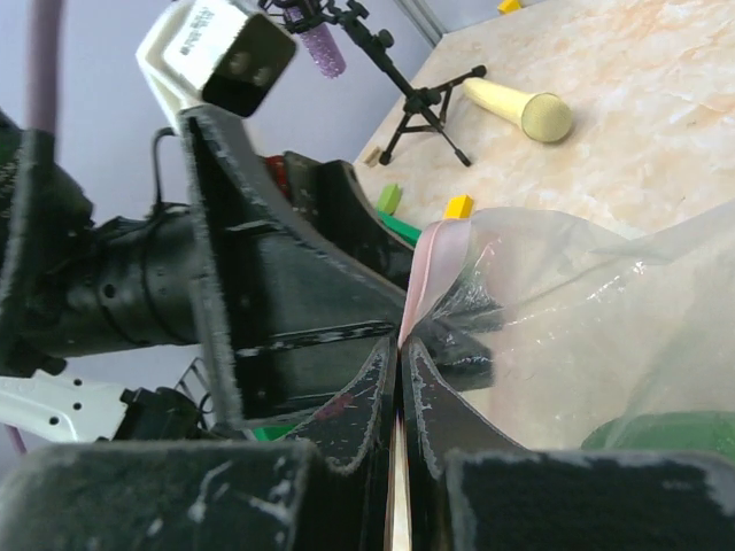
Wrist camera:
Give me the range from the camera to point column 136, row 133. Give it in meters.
About 0.742 meters.
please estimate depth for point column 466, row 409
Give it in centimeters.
Point column 466, row 409 sits about 9.1 centimeters away.
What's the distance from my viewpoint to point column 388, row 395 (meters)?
Approximately 0.100 meters.
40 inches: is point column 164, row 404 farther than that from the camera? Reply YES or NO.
NO
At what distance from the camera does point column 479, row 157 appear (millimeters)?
581 millimeters.
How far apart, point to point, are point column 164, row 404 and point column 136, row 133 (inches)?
Straight line: 16.9 inches.
